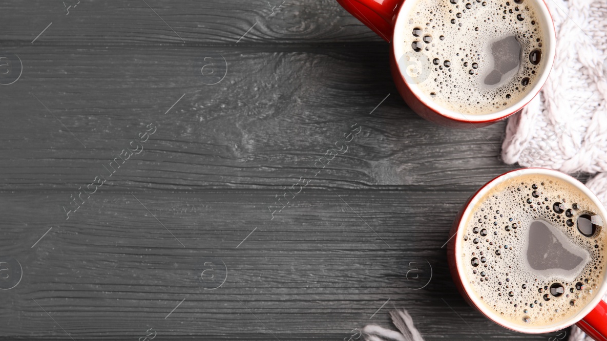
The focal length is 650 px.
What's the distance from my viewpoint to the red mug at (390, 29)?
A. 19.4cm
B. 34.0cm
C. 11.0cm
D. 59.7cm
B. 34.0cm
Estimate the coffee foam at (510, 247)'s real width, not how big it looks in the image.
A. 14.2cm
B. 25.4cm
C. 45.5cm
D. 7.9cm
D. 7.9cm
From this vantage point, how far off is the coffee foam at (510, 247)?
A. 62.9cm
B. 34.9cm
B. 34.9cm
